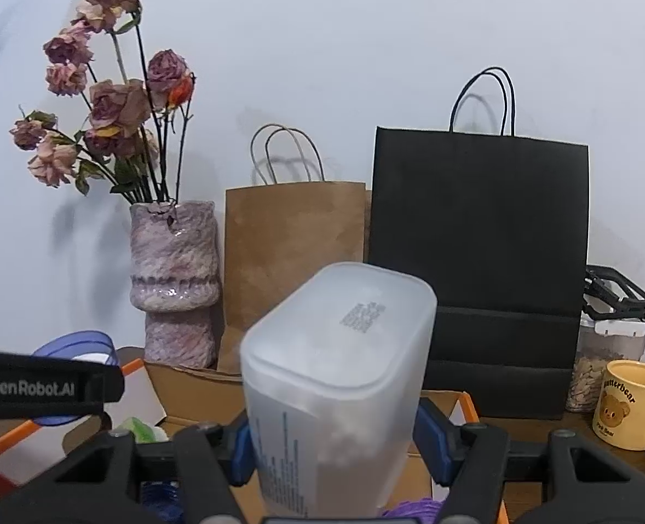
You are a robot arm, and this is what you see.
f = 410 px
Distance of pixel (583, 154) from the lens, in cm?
37.9

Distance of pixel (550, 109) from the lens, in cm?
48.2

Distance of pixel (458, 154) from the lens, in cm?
42.6

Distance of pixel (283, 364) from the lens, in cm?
8.6

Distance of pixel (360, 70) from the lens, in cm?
54.2

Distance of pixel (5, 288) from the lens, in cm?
78.5

